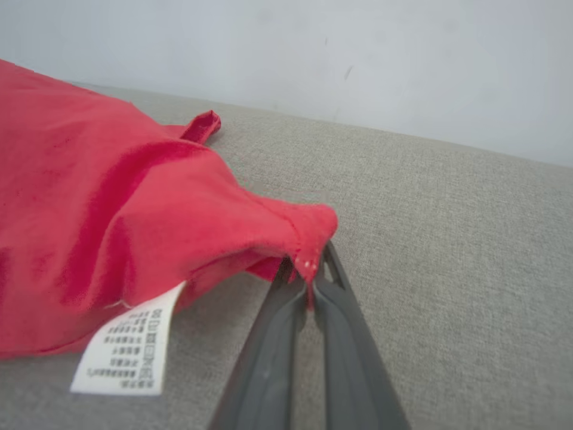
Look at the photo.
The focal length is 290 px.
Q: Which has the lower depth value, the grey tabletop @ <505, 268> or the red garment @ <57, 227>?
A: It looks like the red garment is nearer.
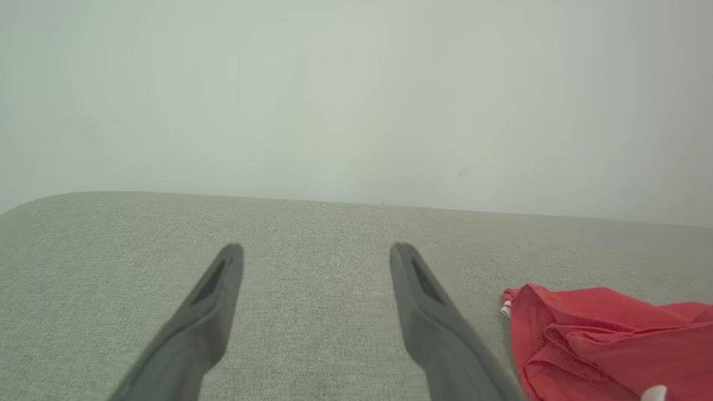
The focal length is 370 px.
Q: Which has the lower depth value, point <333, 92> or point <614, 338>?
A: It looks like point <614, 338> is nearer.
